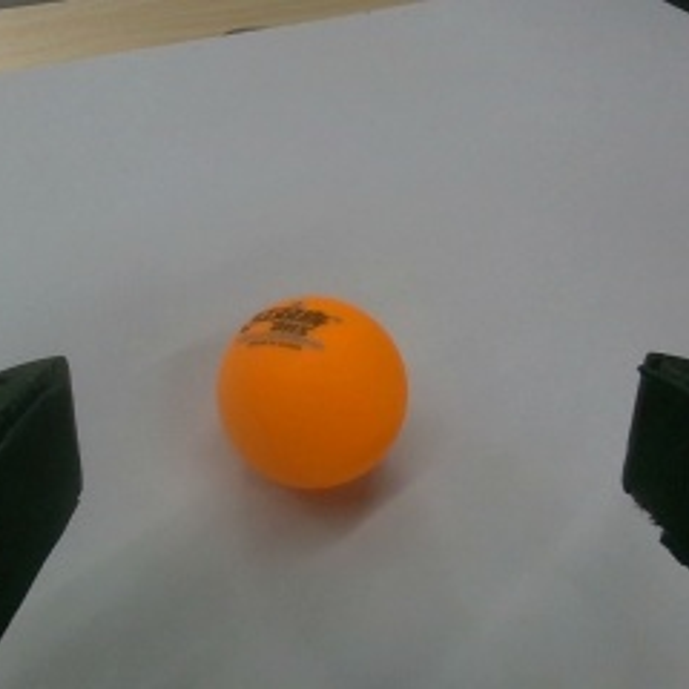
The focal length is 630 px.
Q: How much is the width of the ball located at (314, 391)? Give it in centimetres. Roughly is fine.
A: 4 centimetres
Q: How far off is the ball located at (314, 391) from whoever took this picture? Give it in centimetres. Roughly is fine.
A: 12 centimetres
